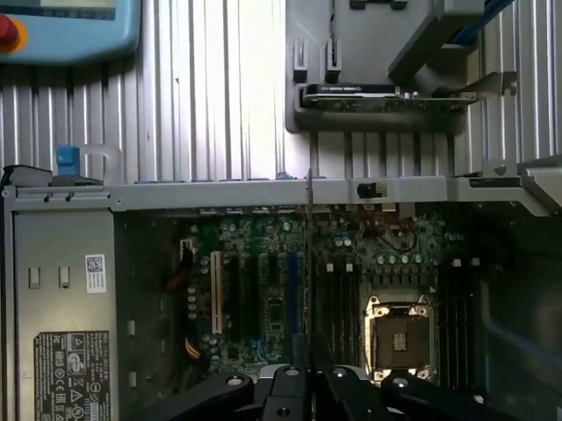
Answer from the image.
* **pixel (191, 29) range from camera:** 399 millimeters.
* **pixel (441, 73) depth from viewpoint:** 394 millimeters.
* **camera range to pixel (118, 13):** 360 millimeters.
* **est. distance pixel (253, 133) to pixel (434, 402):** 349 millimeters.
